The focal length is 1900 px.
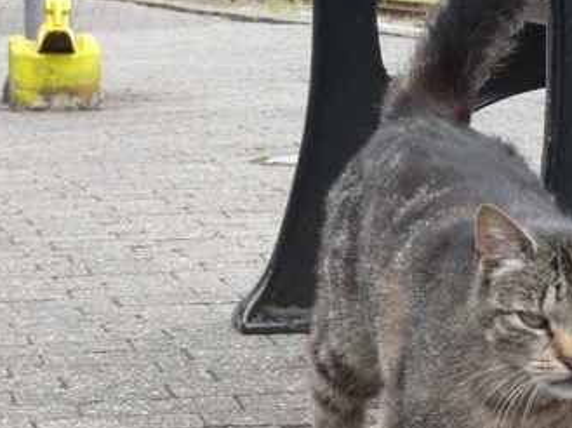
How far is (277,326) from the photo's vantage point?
6046 mm

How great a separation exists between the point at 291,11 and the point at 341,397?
827 inches

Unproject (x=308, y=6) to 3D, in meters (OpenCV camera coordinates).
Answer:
(0.32, -2.90, 26.46)

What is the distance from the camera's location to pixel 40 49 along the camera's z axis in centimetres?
1285

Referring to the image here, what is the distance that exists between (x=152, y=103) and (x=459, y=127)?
914 centimetres

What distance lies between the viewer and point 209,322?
6261mm

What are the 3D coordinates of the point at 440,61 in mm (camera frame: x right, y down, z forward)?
(348, -342, 4260)

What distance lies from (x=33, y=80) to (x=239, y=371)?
7503 millimetres

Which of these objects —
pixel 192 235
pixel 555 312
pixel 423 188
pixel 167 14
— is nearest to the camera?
pixel 555 312

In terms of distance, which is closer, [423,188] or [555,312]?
[555,312]

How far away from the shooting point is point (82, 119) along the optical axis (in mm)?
12329

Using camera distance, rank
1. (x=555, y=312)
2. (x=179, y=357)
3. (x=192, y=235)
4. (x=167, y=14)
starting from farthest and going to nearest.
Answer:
(x=167, y=14) → (x=192, y=235) → (x=179, y=357) → (x=555, y=312)

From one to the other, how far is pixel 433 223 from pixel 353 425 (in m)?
0.58

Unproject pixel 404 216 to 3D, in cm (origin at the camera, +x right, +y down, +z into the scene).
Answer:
(24, 1, 390)

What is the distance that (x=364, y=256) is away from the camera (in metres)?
4.06

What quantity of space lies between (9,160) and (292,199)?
14.9 ft

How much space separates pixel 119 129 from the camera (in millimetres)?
11705

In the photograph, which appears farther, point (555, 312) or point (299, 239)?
point (299, 239)

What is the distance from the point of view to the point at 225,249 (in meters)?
7.58

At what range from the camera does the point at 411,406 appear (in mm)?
3569

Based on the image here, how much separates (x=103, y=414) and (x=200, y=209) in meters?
3.51

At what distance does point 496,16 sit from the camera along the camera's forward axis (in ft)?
13.4
